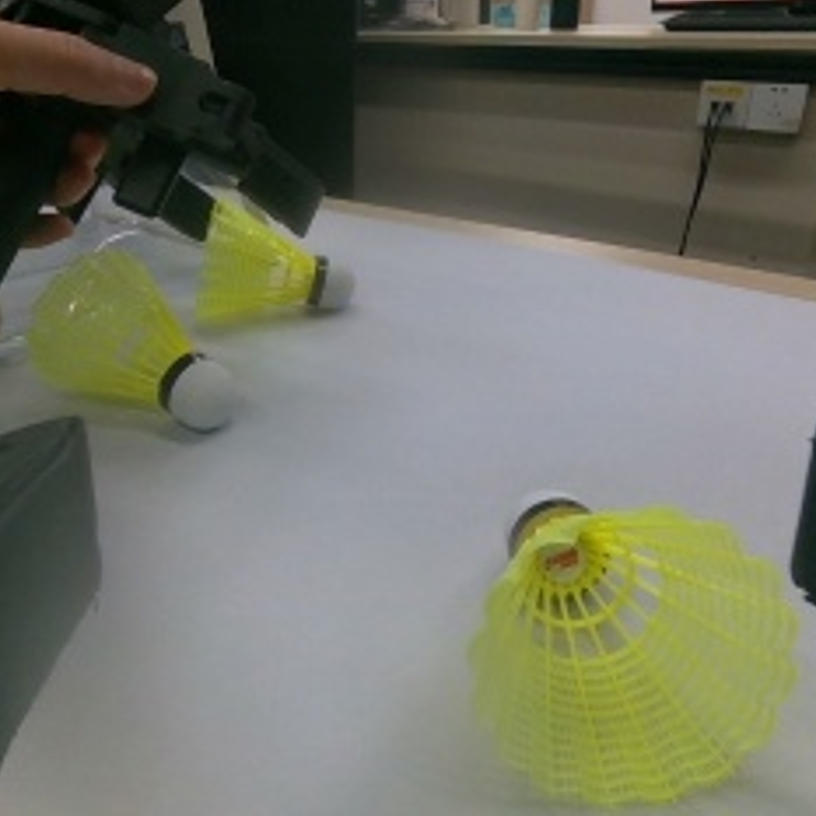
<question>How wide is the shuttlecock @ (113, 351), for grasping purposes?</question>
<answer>6.6 cm.</answer>
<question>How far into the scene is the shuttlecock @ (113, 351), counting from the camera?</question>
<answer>29.2 cm.</answer>
